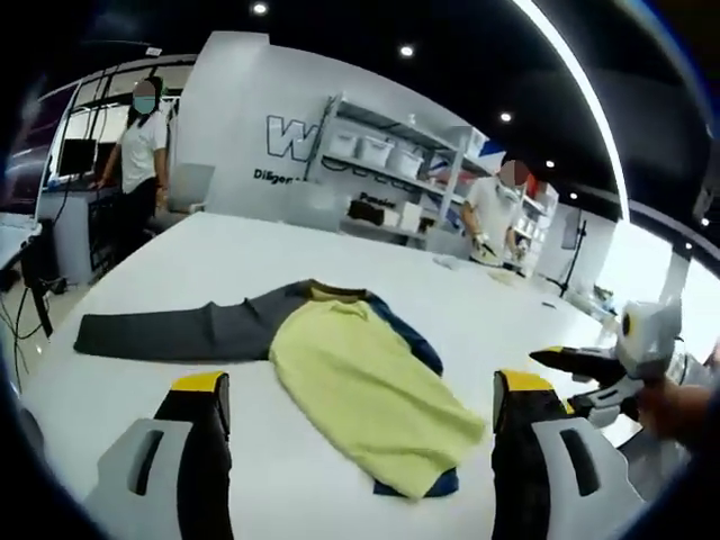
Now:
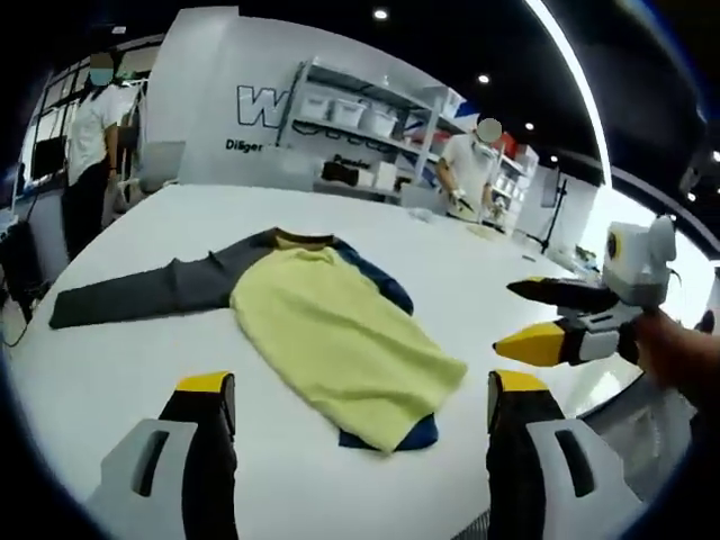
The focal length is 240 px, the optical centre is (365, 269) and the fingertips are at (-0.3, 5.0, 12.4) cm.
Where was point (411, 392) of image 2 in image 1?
[438, 448]
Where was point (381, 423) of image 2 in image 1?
[411, 475]
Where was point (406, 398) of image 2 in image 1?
[434, 454]
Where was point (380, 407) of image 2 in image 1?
[411, 461]
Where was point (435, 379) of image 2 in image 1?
[459, 436]
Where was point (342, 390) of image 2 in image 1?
[378, 447]
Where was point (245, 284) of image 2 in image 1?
[283, 336]
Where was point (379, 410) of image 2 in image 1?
[410, 463]
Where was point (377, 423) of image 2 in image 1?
[408, 475]
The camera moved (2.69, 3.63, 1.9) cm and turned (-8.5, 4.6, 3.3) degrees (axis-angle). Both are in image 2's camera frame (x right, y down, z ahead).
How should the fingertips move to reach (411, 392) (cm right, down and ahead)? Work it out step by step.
In image 1: (438, 448)
Lens distortion: too large to triangulate
Estimated depth ≈ 20.4 cm
Right of the camera ≈ 4.4 cm
Down from the camera ≈ 11.7 cm
From the fingertips = (right, down, depth) − fingertips = (4.4, 11.7, 20.4) − (-0.3, 5.0, 12.4) = (4.7, 6.7, 8.0) cm
If I closed now, would that point be between the fingertips? no
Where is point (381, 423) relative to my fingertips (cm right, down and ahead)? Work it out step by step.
In image 1: (411, 475)
Lens distortion: too large to triangulate
Estimated depth ≈ 17.5 cm
Right of the camera ≈ 1.4 cm
Down from the camera ≈ 13.3 cm
From the fingertips = (right, down, depth) − fingertips = (1.4, 13.3, 17.5) − (-0.3, 5.0, 12.4) = (1.7, 8.3, 5.1) cm
If I closed now, would that point be between the fingertips? no
